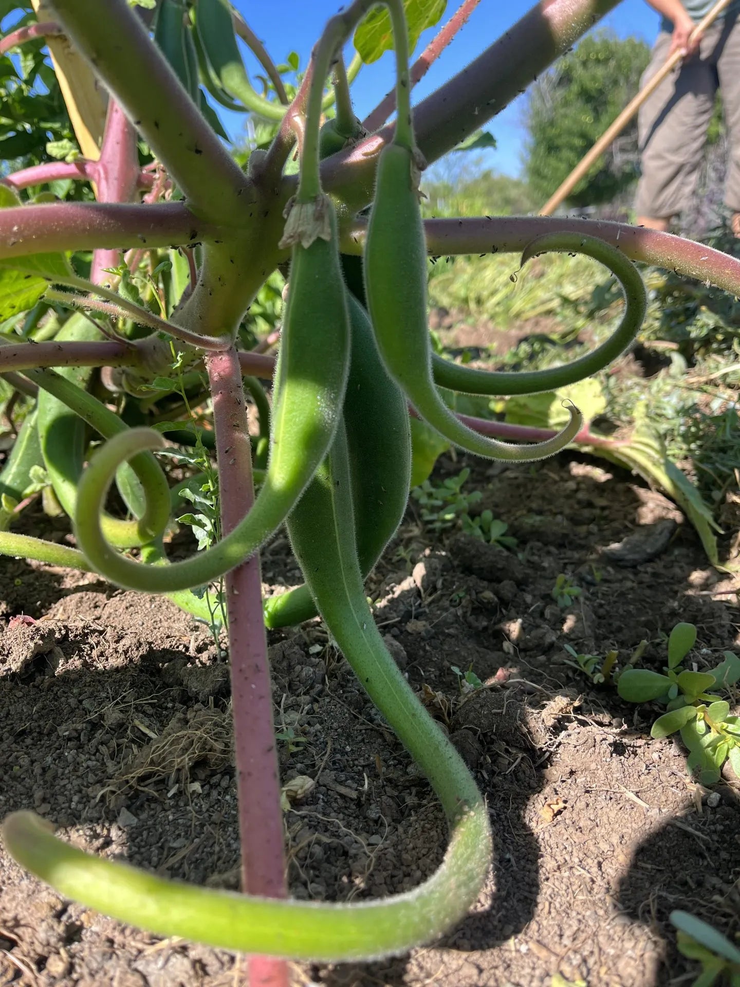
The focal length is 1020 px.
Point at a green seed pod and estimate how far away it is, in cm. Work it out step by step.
Position in the image: (365, 462)
Edges: (315, 616), (362, 308)
Span in the image = √((362 - 315)² + (616 - 308)²) = 312 px
Physical span ≈ 12.4 cm
Depth = focal length × physical span / span in the image = 1020 × 12.4 / 312 = 40.5 cm
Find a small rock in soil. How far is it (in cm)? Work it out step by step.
Position in the image: (641, 544)
Edges: (609, 561), (676, 526)
Span in the image = √((676 - 609)² + (561 - 526)²) = 76 px
Physical span ≈ 4.4 cm
Depth = focal length × physical span / span in the image = 1020 × 4.4 / 76 = 59.1 cm
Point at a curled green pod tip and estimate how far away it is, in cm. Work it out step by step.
Position in the image: (288, 443)
Edges: (131, 588), (335, 221)
Span in the image = √((335 - 131)² + (588 - 221)²) = 420 px
Physical span ≈ 13.8 cm
Depth = focal length × physical span / span in the image = 1020 × 13.8 / 420 = 33.5 cm
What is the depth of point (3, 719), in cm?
42.8
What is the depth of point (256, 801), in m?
0.32
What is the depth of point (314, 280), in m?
0.33
